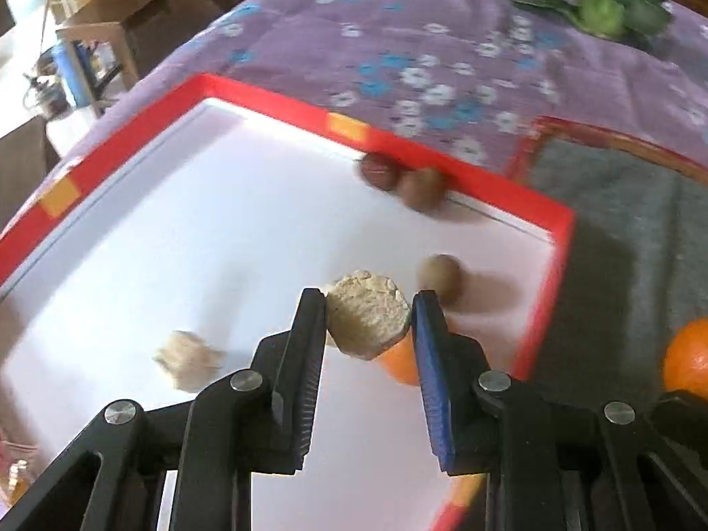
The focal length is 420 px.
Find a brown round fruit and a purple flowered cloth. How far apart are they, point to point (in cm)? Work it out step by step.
Brown round fruit: pixel (423, 188), depth ~ 21.3 cm
Purple flowered cloth: pixel (438, 62), depth ~ 33.2 cm
Offset across the image ~ 11.4 cm
Depth offset = 33.2 - 21.3 = 11.9 cm
Straight-line distance = sqrt(offset across the image**2 + depth offset**2) = sqrt(11.4**2 + 11.9**2) = 16.5 cm
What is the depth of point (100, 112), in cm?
137.3
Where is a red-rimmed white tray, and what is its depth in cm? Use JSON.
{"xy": [227, 200], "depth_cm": 22.9}
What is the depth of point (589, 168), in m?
0.25
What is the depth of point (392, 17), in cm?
38.2
